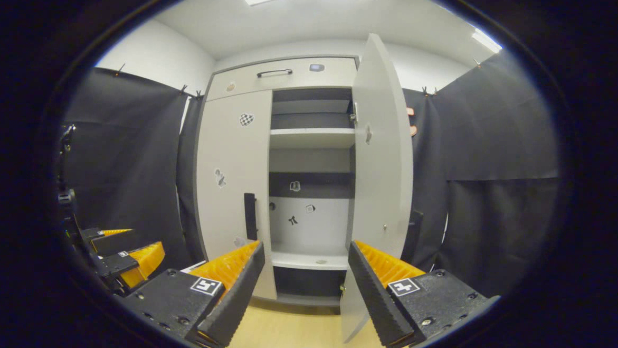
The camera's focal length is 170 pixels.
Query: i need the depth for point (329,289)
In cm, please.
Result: About 53.3 cm.
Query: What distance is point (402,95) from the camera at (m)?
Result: About 0.164 m.
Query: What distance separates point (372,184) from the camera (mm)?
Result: About 284 mm.
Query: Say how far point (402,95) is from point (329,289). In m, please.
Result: About 0.740 m.
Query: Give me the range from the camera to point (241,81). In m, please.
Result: About 0.457 m.
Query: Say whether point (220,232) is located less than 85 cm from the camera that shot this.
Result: Yes.
